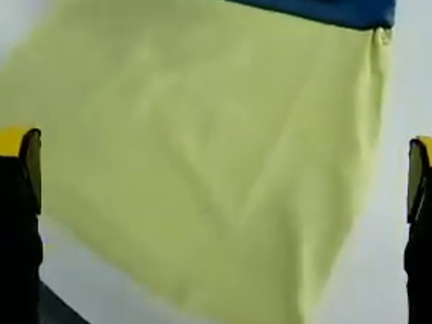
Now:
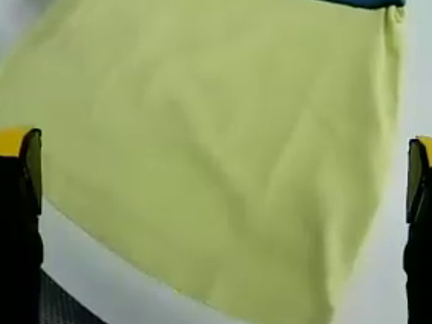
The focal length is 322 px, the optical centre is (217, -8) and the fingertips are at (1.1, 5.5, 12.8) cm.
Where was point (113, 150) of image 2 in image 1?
[103, 159]
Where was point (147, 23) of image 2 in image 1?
[139, 36]
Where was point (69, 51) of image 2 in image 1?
[63, 60]
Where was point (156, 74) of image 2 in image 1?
[146, 86]
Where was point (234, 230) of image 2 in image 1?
[214, 241]
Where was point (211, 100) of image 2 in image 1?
[197, 114]
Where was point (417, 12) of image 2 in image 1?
[405, 34]
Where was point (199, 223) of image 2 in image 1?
[181, 232]
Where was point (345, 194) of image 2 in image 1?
[322, 210]
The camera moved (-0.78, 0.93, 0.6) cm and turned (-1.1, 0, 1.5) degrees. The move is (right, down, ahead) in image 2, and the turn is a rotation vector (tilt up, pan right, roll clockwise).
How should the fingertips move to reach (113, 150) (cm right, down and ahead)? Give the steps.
Match in image 1: (103, 159)
Lens distortion: too large to triangulate
Depth ≈ 19.9 cm
Right of the camera ≈ -7.3 cm
Down from the camera ≈ 11.1 cm
Offset = (right, down, depth) - fingertips = (-7.3, 11.1, 19.9) - (1.1, 5.5, 12.8) = (-8.4, 5.6, 7.1) cm
Is that point where the fingertips would close? no
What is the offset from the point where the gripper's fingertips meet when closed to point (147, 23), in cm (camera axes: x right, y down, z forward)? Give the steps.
Match in image 1: (139, 36)
Lens distortion: small
With the camera's turn undone = (139, 36) rotated by (1.1, 0, -1.5) degrees = (140, 32)
Shift in y = 32 - 23 = 9 px, too small to triangulate
Depth ≈ 28.6 cm
Right of the camera ≈ -6.4 cm
Down from the camera ≈ 2.9 cm
Offset = (right, down, depth) - fingertips = (-6.4, 2.9, 28.6) - (1.1, 5.5, 12.8) = (-7.5, -2.6, 15.8) cm
Is that point where the fingertips would close? no
